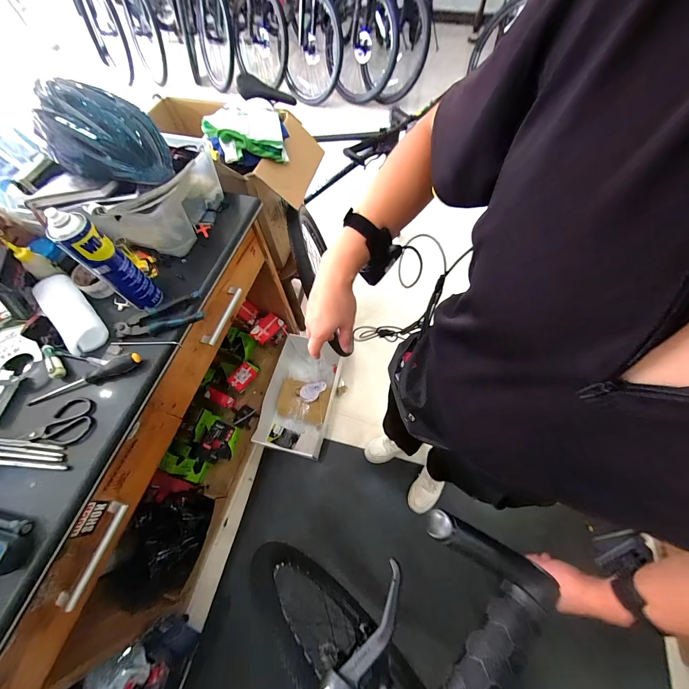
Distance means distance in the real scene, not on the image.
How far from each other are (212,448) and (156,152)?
1.028 metres

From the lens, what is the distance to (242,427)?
1284 mm

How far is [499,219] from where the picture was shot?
0.226m

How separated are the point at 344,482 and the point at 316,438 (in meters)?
0.232

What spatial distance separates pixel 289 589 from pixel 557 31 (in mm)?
1136

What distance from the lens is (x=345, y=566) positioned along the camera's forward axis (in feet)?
3.867

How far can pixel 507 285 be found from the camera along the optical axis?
0.233 m

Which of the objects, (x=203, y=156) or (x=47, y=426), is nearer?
(x=47, y=426)

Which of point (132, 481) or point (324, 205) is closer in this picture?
point (132, 481)

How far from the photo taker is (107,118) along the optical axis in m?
0.573

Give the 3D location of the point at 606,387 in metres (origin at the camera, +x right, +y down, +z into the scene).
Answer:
(0.151, 0.025, 0.170)

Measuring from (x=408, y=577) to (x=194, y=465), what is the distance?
944 millimetres

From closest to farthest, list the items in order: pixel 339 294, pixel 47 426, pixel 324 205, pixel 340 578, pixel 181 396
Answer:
pixel 339 294, pixel 47 426, pixel 181 396, pixel 340 578, pixel 324 205

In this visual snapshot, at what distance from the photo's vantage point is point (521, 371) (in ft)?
0.765

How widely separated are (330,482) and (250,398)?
525 millimetres

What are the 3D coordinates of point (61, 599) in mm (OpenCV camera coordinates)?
(-542, 488, 568)

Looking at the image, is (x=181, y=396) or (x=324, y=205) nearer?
(x=181, y=396)

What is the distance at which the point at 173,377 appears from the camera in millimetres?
733

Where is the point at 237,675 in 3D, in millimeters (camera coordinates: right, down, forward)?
(-359, 1113, 997)

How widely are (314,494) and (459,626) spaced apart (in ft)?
2.234

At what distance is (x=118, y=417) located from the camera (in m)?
0.585

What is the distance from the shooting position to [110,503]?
0.620 metres

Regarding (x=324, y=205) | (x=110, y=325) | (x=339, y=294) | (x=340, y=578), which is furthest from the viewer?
(x=324, y=205)
